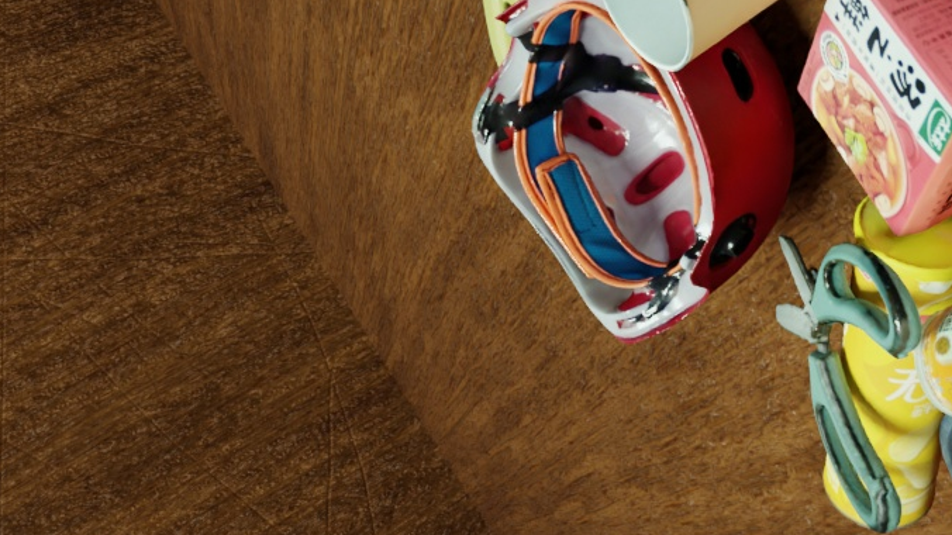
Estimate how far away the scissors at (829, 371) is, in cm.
68.8
